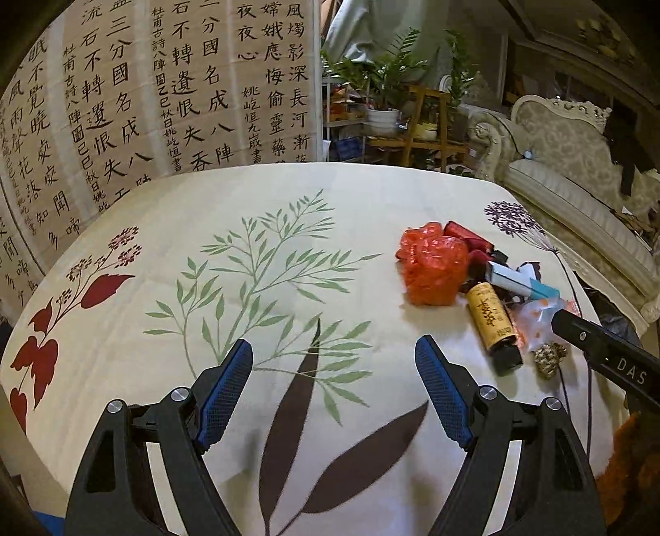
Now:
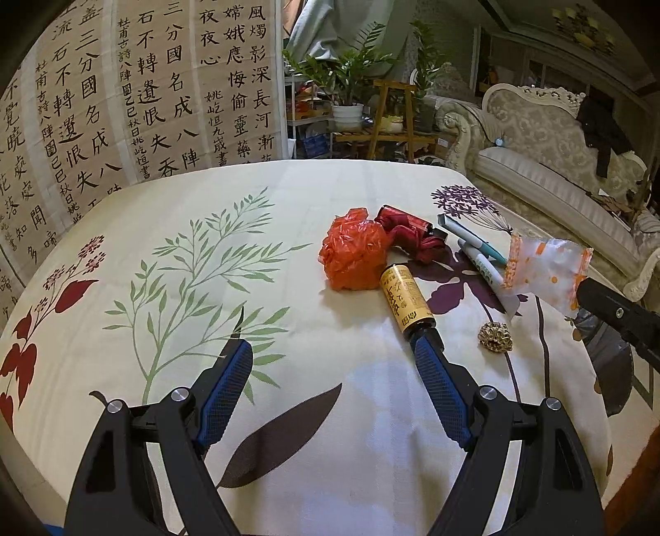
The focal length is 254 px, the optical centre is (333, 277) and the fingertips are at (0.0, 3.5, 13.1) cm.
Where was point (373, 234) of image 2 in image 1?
[459, 252]
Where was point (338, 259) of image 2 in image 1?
[426, 275]
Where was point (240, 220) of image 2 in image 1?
[300, 222]
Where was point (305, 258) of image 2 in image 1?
[378, 269]
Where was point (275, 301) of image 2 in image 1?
[353, 313]
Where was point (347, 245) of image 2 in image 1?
[436, 261]
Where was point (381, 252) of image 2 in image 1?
[464, 270]
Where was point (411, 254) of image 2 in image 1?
[479, 273]
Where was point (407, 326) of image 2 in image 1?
[495, 342]
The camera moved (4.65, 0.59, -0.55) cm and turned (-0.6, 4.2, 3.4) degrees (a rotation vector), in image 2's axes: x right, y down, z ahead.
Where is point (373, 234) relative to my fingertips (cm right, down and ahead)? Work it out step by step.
In image 1: (459, 252)
Lens distortion: too large to triangulate
Estimated depth ~ 17.5 cm
Right of the camera = (x - centre x) * depth / focal length = (373 - 333) * 17.5 / 254 = 2.8 cm
Down from the camera = (y - centre y) * depth / focal length = (234 - 277) * 17.5 / 254 = -3.0 cm
Offset = (right, down, depth) - fingertips = (2.8, -3.0, 17.5) - (0.0, 3.5, 13.1) = (2.8, -6.5, 4.4) cm
Between the fingers? no
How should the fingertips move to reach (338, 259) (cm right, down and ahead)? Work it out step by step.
In image 1: (426, 275)
Lens distortion: small
With the camera's turn undone = (426, 275) rotated by (0.6, -4.2, -3.4) degrees = (405, 268)
Parallax in x = 405 - 338 = 67 px
Pixels from centre = 405 - 333 = 72 px
Depth = (focal length * move right - pixels from centre * move ahead) / parallax = (254 * 4.65 - 72 * (-0.55)) / 67 = (1181.1 - (-39.6)) / 67 = 1220.7 / 67 = 18.2 cm
Right of the camera = (x - centre x) * depth / focal length = (338 - 333) * 18.2 / 254 = 0.4 cm
Down from the camera = (y - centre y) * depth / focal length = (259 - 277) * 18.2 / 254 = -1.3 cm
Offset = (right, down, depth) - fingertips = (0.4, -1.3, 18.2) - (0.0, 3.5, 13.1) = (0.4, -4.8, 5.1) cm
Between the fingers? no
